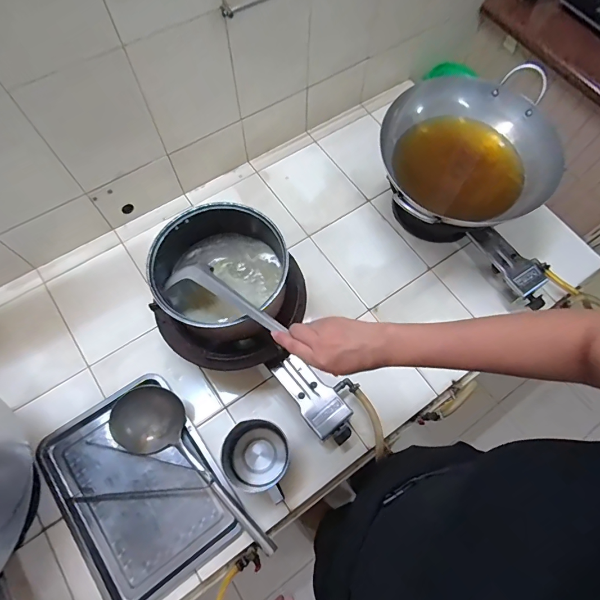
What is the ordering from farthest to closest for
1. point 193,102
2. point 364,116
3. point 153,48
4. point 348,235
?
point 364,116
point 348,235
point 193,102
point 153,48

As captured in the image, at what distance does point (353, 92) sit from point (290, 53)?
0.302m

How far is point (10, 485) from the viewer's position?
1.942 feet

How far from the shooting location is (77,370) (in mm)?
838

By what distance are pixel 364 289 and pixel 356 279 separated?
0.103 ft

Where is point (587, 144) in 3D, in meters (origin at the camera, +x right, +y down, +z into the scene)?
(0.898, -0.483, 1.181)

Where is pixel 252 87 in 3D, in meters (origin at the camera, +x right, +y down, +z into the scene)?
(-0.109, -0.491, 0.907)

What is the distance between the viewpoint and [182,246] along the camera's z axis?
75.5cm

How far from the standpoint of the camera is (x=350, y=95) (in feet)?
3.763

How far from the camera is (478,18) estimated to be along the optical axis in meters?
1.174

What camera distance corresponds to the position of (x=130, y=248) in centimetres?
95.7

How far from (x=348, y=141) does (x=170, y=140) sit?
52.2 centimetres

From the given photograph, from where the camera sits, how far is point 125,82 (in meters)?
0.728

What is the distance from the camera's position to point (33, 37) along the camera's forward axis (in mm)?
606

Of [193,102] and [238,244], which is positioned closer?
[238,244]

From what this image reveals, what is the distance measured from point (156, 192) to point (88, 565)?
0.810 metres

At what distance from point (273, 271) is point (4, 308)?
0.649m

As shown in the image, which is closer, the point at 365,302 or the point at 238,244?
the point at 238,244

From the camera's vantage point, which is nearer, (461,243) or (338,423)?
(338,423)

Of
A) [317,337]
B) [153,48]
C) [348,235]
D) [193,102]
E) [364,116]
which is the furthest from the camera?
[364,116]

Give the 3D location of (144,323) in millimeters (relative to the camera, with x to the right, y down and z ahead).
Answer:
(-367, 58, 905)

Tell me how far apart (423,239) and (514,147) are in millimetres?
287

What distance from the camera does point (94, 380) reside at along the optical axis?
838mm
